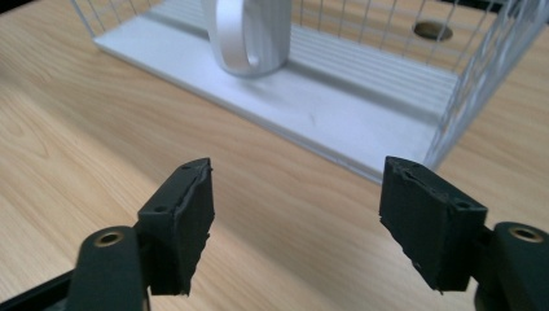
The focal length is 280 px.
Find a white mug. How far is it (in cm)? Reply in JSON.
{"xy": [259, 35], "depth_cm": 25.3}
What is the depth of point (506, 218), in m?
0.21
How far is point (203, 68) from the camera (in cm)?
29.9
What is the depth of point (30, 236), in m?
0.21
